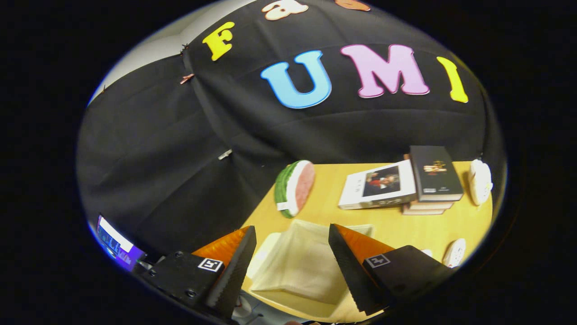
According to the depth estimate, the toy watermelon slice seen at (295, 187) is 59 centimeters from the camera.
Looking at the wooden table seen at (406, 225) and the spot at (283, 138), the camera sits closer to the wooden table seen at (406, 225).
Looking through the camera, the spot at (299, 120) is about 78 centimeters away.
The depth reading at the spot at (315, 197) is 65 centimeters.
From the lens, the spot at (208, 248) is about 9 centimeters away.
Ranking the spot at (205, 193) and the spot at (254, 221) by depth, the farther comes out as the spot at (205, 193).
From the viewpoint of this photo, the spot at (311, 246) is 41 centimeters away.
